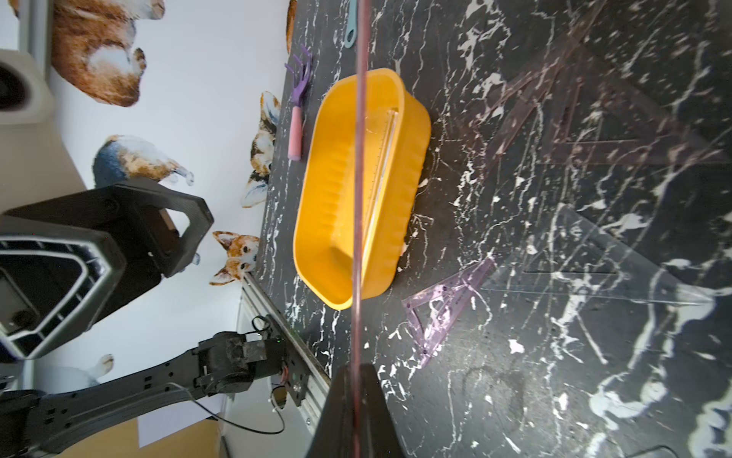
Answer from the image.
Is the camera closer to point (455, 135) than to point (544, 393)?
No.
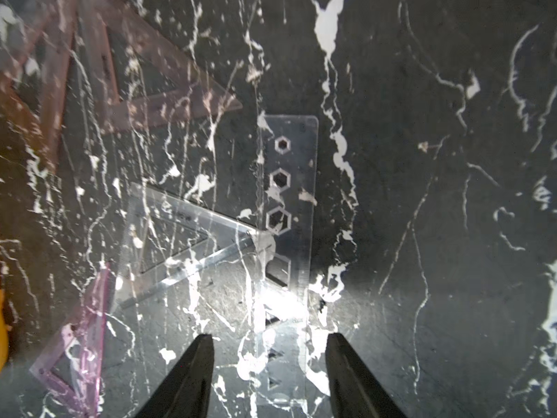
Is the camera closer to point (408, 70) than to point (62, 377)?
Yes.
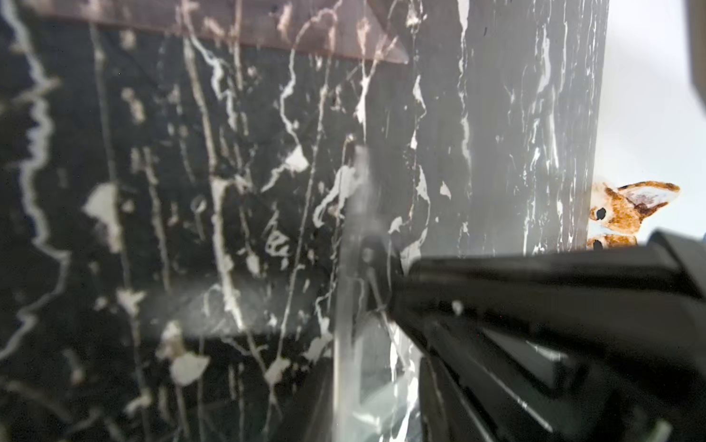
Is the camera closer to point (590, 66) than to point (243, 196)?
No.
